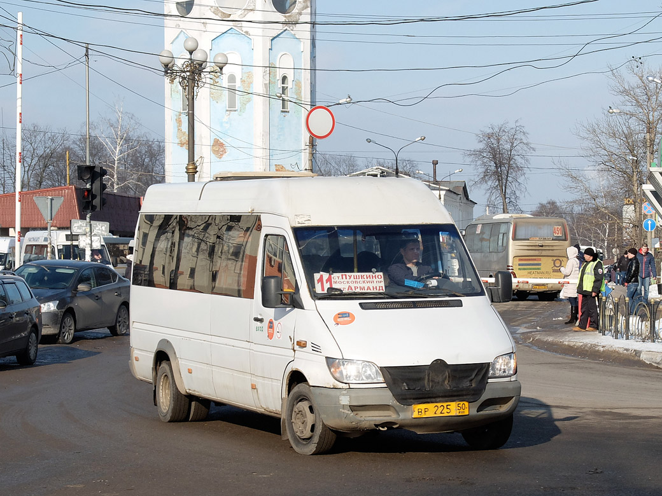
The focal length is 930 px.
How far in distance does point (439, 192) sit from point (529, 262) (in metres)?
29.3

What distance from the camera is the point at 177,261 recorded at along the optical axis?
398 inches

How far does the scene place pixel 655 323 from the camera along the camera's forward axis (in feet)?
56.5

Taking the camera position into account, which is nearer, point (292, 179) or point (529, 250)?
point (292, 179)

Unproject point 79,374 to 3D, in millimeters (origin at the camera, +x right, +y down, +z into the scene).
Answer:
(-4030, 2028, 14912)

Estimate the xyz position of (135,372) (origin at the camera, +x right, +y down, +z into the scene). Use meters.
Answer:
(-2.31, 1.47, 10.94)

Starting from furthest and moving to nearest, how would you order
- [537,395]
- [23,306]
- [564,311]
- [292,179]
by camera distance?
1. [564,311]
2. [23,306]
3. [537,395]
4. [292,179]

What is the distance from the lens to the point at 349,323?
736cm

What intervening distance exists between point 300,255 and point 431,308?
1.23 m

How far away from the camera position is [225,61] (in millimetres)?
28240

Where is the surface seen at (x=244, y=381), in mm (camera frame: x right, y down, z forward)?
(-802, 1232, 8564)

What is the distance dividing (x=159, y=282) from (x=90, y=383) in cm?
396

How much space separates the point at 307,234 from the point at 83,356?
11.0 meters

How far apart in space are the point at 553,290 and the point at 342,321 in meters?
27.7

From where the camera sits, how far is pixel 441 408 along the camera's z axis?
7.20 m

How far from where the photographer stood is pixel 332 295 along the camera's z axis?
7703 mm

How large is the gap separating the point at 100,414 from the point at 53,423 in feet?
2.32

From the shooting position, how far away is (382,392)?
712cm

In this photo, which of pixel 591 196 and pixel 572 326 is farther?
pixel 591 196

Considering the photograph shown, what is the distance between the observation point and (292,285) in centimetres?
792

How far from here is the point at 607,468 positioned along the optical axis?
23.1 feet

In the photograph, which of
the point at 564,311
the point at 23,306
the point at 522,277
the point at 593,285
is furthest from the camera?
the point at 522,277

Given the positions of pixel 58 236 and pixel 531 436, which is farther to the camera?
pixel 58 236
